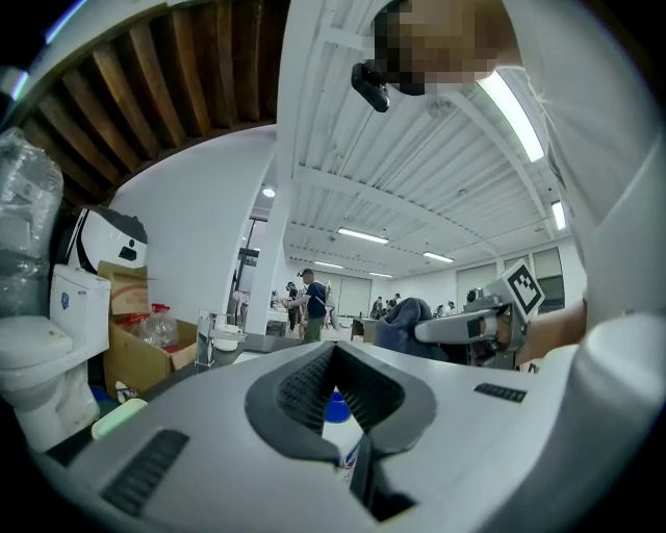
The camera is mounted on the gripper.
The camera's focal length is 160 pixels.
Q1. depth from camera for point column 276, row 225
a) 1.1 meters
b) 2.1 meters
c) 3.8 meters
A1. b

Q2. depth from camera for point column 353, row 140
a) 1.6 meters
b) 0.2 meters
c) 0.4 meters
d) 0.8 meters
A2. a

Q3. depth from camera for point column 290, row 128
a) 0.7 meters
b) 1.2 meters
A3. b

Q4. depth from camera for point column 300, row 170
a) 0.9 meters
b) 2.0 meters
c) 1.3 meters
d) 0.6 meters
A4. b

